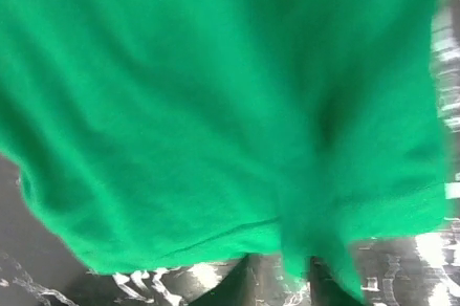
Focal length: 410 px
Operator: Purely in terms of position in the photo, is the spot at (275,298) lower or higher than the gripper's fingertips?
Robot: lower
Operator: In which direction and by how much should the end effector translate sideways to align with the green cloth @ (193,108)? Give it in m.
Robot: left 0.034 m
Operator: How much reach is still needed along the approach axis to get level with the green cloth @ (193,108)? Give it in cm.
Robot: about 4.8 cm
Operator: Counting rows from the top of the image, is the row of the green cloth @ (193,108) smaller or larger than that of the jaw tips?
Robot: smaller
